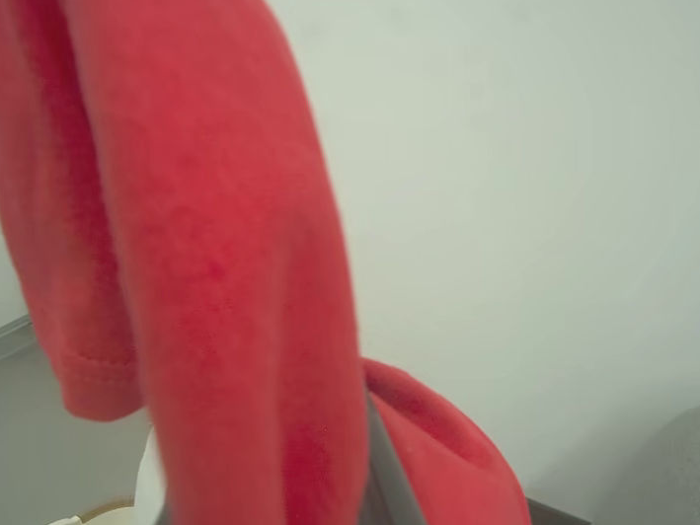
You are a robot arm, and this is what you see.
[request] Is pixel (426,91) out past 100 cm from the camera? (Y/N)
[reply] N.
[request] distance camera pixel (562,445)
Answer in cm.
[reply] Around 57.8 cm.
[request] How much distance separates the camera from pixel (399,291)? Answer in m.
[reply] I'd estimate 0.609 m.
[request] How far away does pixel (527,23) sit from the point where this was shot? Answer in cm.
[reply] It's roughly 46.9 cm from the lens.
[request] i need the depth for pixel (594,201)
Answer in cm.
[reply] 48.9 cm, roughly.
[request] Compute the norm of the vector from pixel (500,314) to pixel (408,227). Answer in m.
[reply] 0.145 m
